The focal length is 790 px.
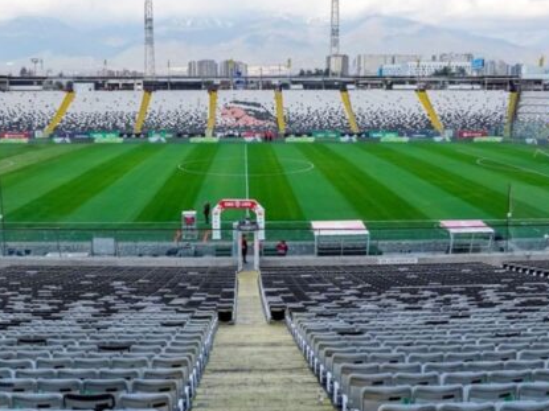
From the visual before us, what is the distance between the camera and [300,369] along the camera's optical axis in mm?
12518

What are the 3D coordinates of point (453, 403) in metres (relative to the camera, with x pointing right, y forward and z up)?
(1.55, 6.86, -1.72)

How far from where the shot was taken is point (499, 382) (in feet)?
28.2

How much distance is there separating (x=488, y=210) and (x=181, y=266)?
19.6m

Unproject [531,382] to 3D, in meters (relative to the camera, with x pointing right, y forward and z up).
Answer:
(2.63, 8.13, -1.82)

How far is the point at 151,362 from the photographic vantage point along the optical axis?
9.73 metres

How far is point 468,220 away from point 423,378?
3192cm

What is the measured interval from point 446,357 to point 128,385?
4.28 meters

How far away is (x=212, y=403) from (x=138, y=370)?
127cm

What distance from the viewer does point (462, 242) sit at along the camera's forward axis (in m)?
30.9

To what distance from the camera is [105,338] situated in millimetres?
12407

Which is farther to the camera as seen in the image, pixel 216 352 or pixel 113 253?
pixel 113 253

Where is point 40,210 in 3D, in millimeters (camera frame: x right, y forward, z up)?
(-12619, 42129, -288)

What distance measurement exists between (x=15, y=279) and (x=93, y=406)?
19.5 meters

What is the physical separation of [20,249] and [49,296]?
9484mm

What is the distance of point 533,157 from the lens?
69.3 meters

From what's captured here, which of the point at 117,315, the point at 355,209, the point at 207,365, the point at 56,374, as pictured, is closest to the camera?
the point at 56,374

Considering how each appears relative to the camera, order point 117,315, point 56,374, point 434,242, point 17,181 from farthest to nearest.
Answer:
1. point 17,181
2. point 434,242
3. point 117,315
4. point 56,374

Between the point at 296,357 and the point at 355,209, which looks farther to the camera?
the point at 355,209

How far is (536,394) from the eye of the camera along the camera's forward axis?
25.8 feet

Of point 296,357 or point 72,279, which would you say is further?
point 72,279

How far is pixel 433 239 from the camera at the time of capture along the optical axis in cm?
3124

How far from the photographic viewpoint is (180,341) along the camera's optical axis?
1199 centimetres
